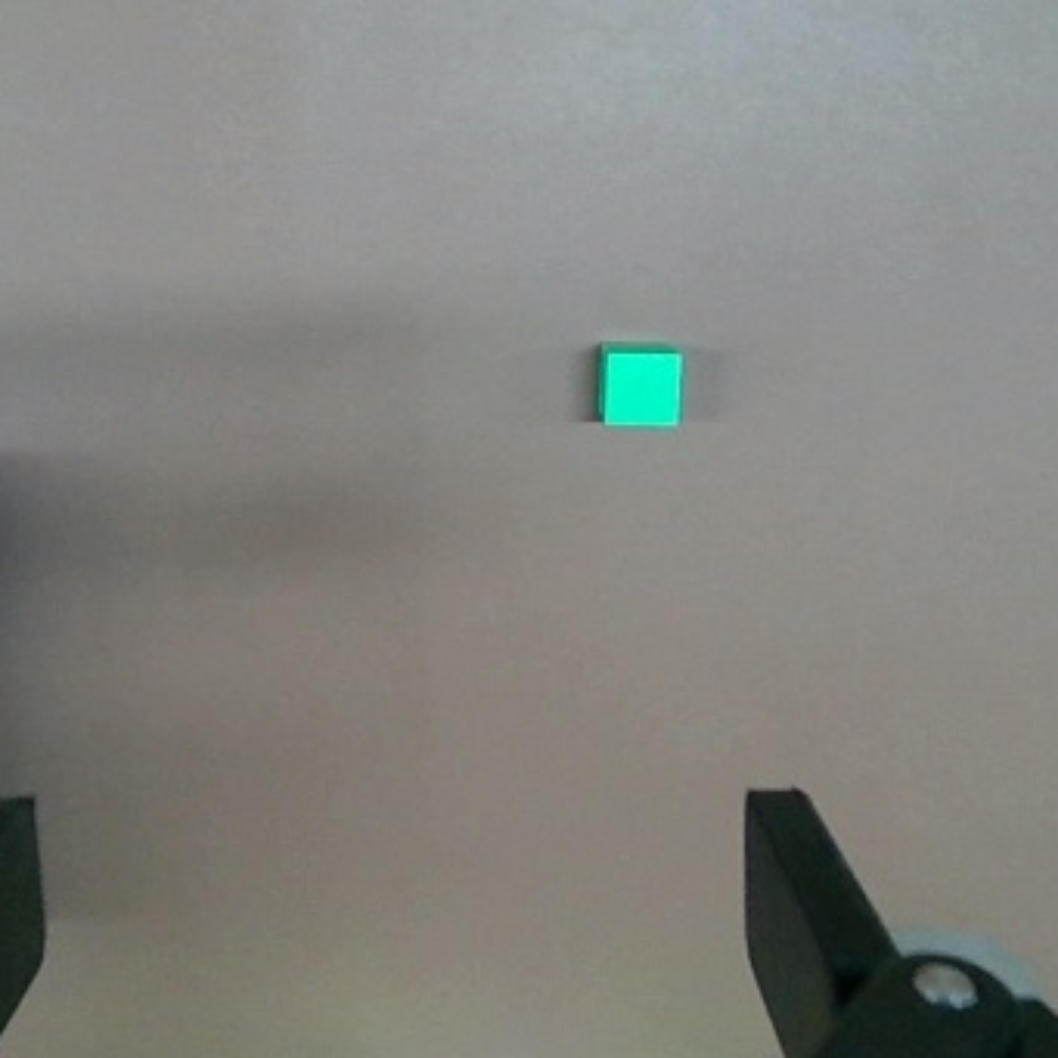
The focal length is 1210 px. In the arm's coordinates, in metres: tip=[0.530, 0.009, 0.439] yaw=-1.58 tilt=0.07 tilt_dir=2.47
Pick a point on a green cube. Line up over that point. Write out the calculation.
Green cube: pixel (640, 380)
Where the gripper would land: (480, 346)
Offset right in the picture ≈ 0.077 m
Offset up in the picture ≈ -0.012 m
Picture right, in the arm's axes = (cos(yaw), sin(yaw)) = (cos(-1.58), sin(-1.58)) = (-0.009, -1.000)
Picture up, in the arm's axes = (-sin(yaw), cos(yaw)) = (1.000, -0.009)
Move = offset right · picture right + offset up · picture up = 0.077 · (-0.009, -1.000) + (-0.012) · (1.000, -0.009) = (-0.013, -0.077) m
Goal = tip + move = (0.530, 0.009) + (-0.013, -0.077) = (0.517, -0.068) m
Length of the move = √((-0.013)² + (-0.077)²) = 0.078 m
Lined up before moving (within 0.02 m)? 0.078 ≥ 0.02, so no
